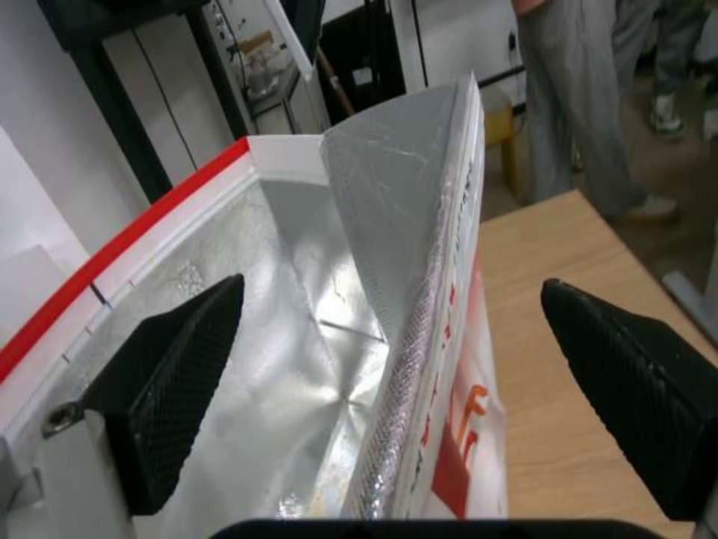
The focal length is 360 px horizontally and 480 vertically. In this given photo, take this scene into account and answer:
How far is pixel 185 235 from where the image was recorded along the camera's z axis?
0.27m

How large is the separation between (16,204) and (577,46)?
1603 millimetres

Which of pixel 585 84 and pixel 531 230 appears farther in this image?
pixel 585 84

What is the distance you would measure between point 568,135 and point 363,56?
1.35 meters

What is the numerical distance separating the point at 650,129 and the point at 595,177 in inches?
35.23

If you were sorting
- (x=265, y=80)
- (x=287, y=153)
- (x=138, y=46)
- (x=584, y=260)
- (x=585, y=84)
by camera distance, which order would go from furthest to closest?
(x=265, y=80)
(x=585, y=84)
(x=138, y=46)
(x=584, y=260)
(x=287, y=153)

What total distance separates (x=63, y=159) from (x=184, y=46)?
0.51m

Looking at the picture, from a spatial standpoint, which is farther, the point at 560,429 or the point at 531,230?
the point at 531,230

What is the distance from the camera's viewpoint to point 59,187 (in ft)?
2.05

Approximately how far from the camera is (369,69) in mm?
2415

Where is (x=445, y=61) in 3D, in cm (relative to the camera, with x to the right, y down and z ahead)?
(59.4, -110.9, 254.6)

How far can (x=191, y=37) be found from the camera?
106.2 centimetres

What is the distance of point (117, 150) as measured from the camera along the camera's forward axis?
75.1 cm

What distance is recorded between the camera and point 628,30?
5.526 feet

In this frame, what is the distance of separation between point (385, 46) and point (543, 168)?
47.79 inches

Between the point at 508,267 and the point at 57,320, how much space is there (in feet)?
1.71

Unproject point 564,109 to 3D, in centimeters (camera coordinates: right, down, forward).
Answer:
(81.6, -48.5, 144.6)

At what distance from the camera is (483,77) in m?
2.58

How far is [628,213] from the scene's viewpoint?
158.5 cm

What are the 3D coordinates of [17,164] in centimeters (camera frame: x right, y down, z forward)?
(-55.4, -12.9, 57.7)

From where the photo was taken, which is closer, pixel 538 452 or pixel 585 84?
pixel 538 452

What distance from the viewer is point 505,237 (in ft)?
1.95

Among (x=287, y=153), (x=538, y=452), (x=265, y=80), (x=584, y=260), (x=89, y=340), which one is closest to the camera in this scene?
(x=89, y=340)
